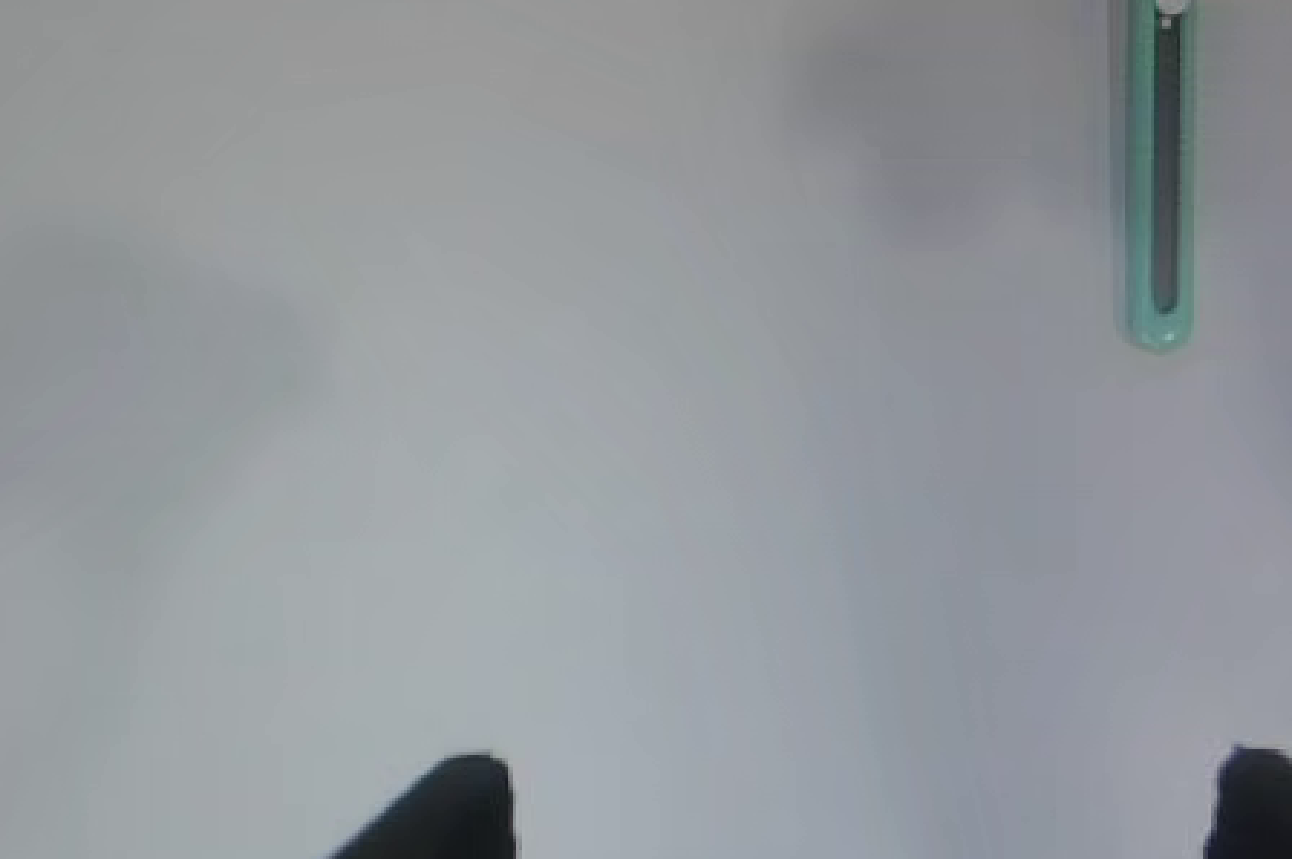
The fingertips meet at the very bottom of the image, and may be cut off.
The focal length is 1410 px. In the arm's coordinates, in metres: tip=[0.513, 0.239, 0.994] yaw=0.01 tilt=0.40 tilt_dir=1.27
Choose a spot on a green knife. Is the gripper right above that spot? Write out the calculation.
Green knife: at (1157, 125)
Where the gripper would land: (736, 620)
Error right in the picture: about 0.101 m
Error up in the picture: about 0.120 m
Picture right, in the arm's axes = (cos(yaw), sin(yaw)) = (cos(0.01), sin(0.01)) = (1.000, 0.010)
Picture up, in the arm's axes = (-sin(yaw), cos(yaw)) = (-0.010, 1.000)
Move = error right * picture right + error up * picture up = 0.101 * (1.000, 0.010) + 0.120 * (-0.010, 1.000) = (0.100, 0.121) m
Goal = tip + move = (0.513, 0.239) + (0.100, 0.121) = (0.613, 0.360) m
Length of the move = sqrt(0.100^2 + 0.121^2) = 0.157 m
Lined up (within 0.02 m)? 0.157 >= 0.02, so no
